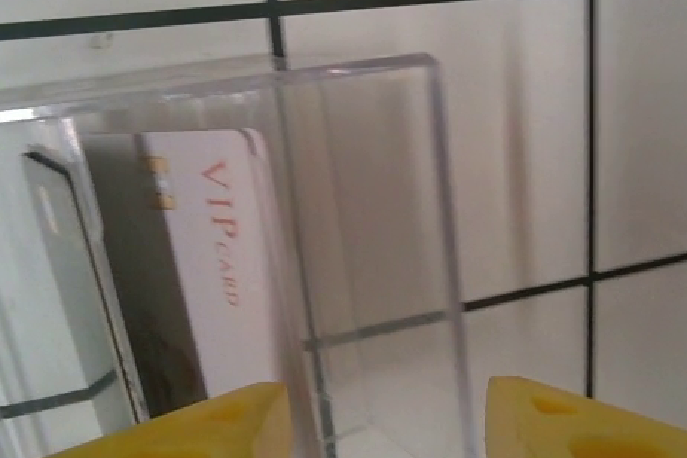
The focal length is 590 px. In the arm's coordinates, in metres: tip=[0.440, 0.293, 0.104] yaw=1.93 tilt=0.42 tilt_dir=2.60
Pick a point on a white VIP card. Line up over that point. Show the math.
White VIP card: pixel (219, 260)
Going straight down, the gripper lands at: (287, 253)
Offset right in the image ≈ -0.021 m
Offset up in the image ≈ 0.014 m
Image right, in the arm's axes = (cos(yaw), sin(yaw)) = (cos(1.93), sin(1.93)) = (-0.352, 0.936)
Image up, in the arm's axes = (-sin(yaw), cos(yaw)) = (-0.936, -0.352)
Move = offset right × image right + offset up × image up = -0.021 × (-0.352, 0.936) + 0.014 × (-0.936, -0.352) = (-0.006, -0.025) m
New position = tip + move = (0.440, 0.293) + (-0.006, -0.025) = (0.434, 0.268) m
Distance to move = √((-0.006)² + (-0.025)²) = 0.026 m
Lined up already (within 0.02 m)? 0.026 ≥ 0.02, so no
